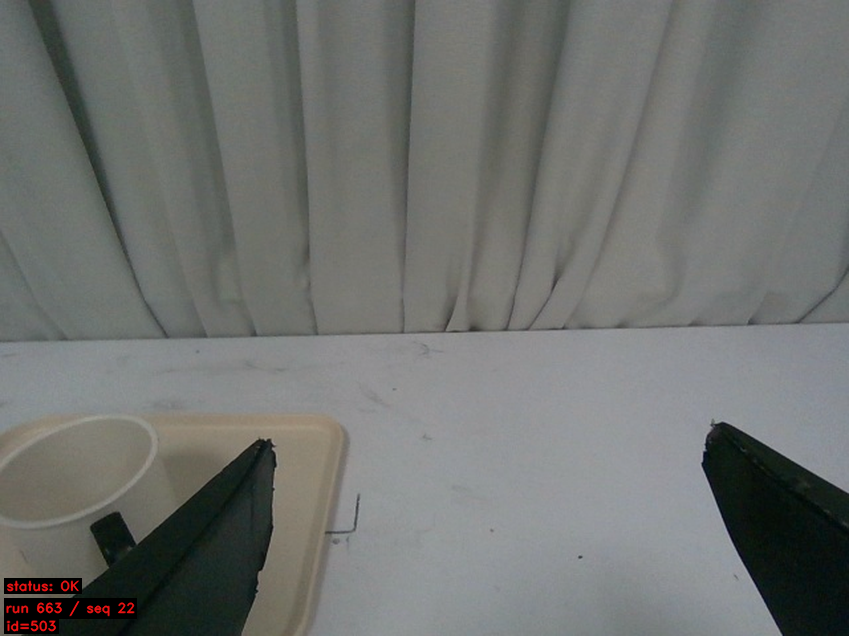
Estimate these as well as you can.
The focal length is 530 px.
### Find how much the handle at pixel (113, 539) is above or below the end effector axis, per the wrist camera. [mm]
Down: 186 millimetres

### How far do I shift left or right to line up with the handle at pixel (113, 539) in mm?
Left: 186 millimetres

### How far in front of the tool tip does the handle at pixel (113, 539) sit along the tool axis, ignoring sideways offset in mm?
Approx. 121 millimetres

